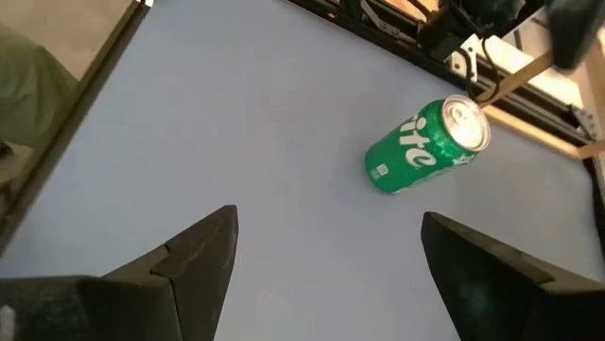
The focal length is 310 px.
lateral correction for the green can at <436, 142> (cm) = right by 10.4
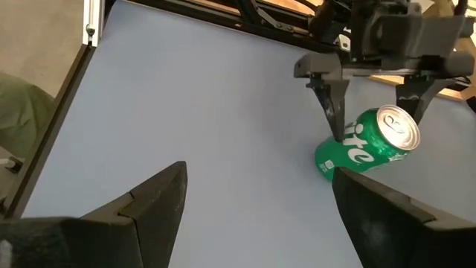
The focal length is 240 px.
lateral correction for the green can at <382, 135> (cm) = right by 13.7
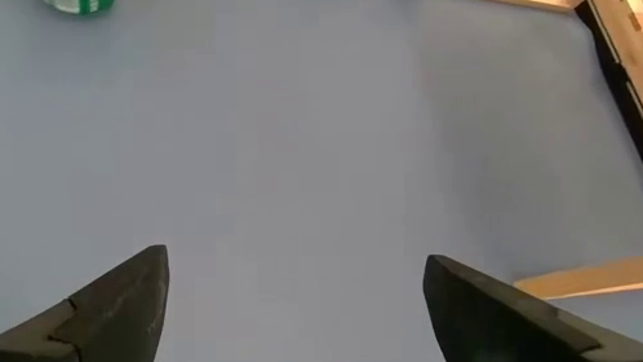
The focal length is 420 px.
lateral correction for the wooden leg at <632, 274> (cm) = right by 25.4
